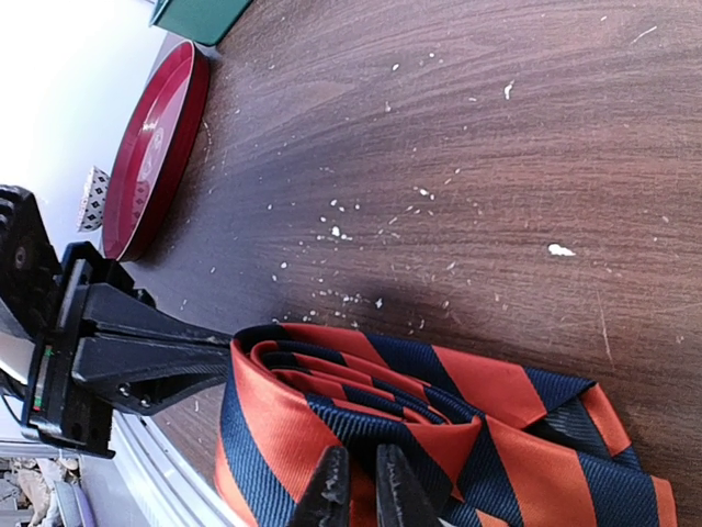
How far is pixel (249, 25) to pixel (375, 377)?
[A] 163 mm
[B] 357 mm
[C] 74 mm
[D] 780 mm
B
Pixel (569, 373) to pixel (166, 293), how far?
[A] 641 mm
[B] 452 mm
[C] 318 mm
C
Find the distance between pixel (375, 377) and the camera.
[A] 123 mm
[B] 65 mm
A
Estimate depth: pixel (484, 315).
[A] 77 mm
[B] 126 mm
B
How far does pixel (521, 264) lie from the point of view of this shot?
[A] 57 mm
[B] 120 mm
B
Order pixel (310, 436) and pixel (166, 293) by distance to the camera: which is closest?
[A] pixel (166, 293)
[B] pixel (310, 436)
B
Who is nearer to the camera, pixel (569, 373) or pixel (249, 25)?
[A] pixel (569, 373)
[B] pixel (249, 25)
A
